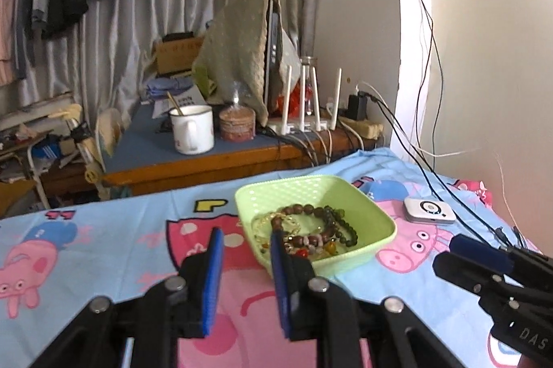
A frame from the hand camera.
Starting from the centre of the picture, which direction leads toward the white mug, right or left?
left
If the goal is to get the white mug farther from the photo's vertical midline, should I tap its left or right side?
right
